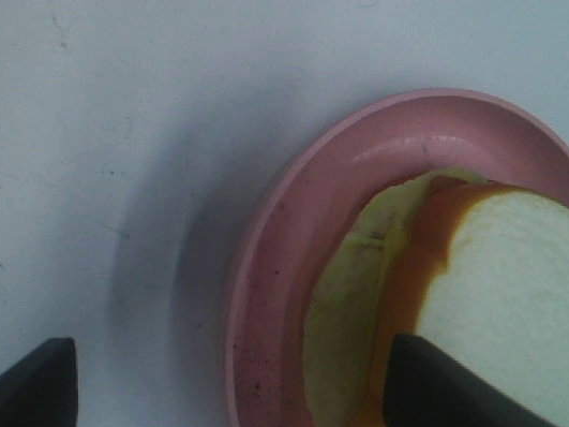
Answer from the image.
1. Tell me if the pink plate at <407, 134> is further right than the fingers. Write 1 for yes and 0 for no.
1
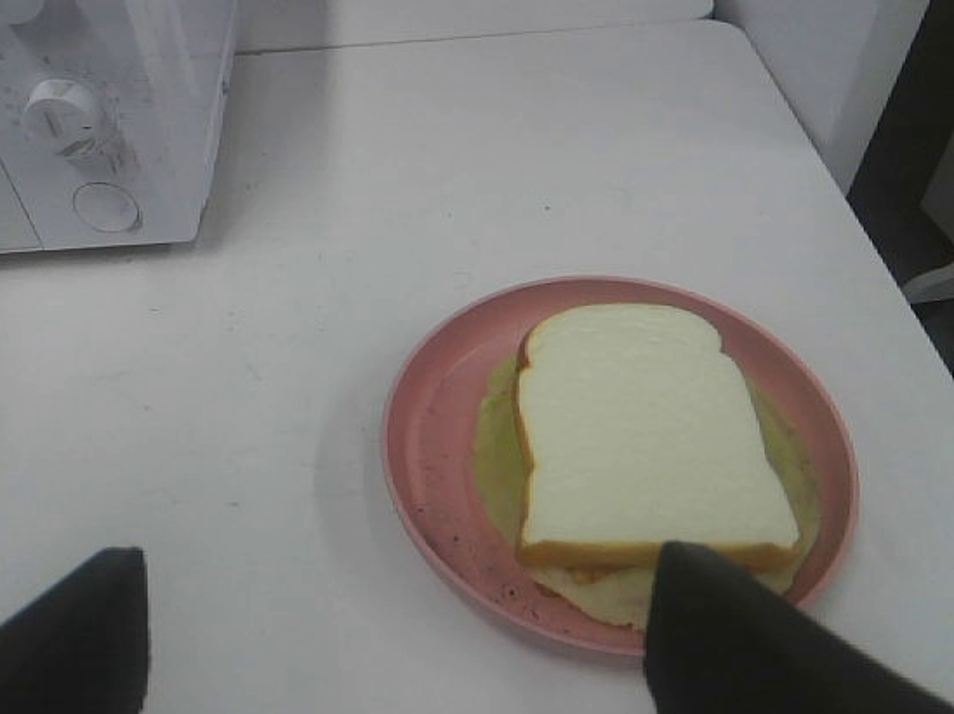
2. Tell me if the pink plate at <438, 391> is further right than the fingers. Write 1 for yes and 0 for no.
1
